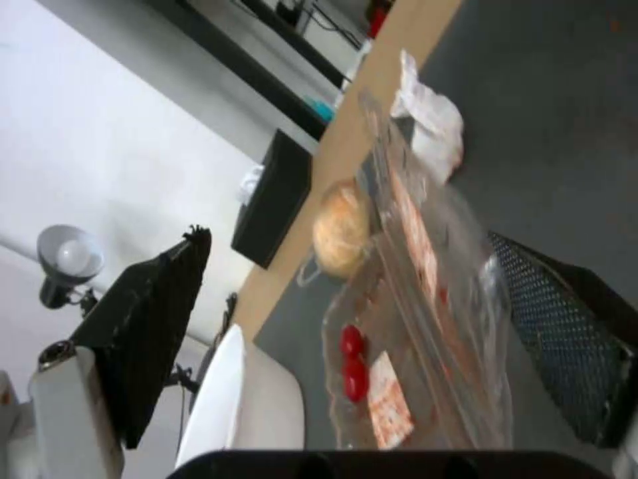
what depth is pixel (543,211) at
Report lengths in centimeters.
Roughly 21 centimeters

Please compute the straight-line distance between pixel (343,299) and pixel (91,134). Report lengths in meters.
Roughly 0.70 meters

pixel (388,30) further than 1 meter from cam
No

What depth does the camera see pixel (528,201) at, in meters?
Roughly 0.22 meters

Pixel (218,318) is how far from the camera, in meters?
Roughly 1.01 meters

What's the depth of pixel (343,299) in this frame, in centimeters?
Roughly 36 centimeters

